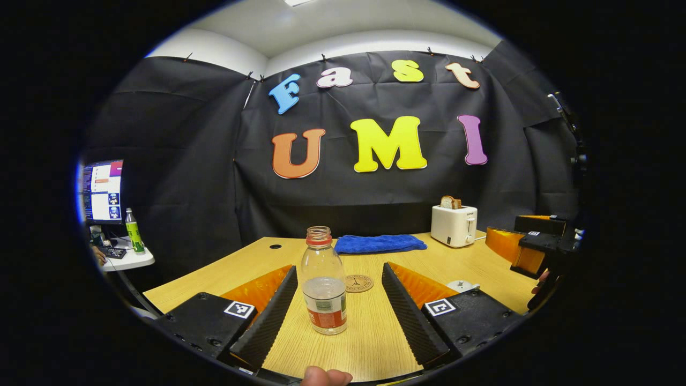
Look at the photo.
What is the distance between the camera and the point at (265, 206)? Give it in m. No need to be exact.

Somewhere near 0.82 metres.

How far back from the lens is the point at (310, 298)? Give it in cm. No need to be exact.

Roughly 17 centimetres.

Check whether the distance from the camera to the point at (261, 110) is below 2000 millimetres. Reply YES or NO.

YES

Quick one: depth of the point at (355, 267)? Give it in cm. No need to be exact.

The camera is 46 centimetres from the point at (355, 267).

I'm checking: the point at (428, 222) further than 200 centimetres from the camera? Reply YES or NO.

NO

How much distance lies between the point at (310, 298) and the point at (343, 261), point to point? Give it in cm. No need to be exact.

About 35 centimetres, straight-line.

